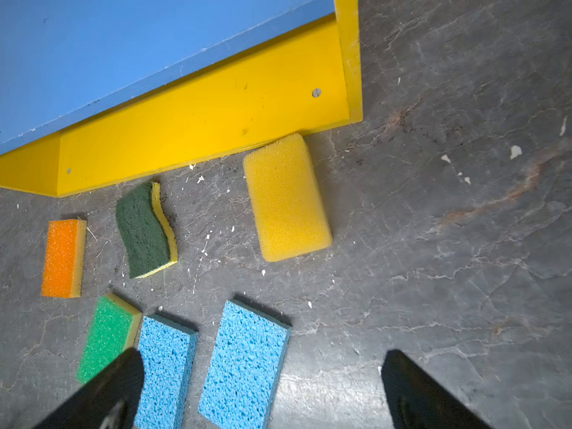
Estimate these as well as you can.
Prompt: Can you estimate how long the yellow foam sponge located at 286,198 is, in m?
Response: 0.114 metres.

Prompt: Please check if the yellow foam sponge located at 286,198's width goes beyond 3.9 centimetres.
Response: Yes.

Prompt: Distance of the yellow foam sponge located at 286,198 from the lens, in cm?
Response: 25.6 centimetres.

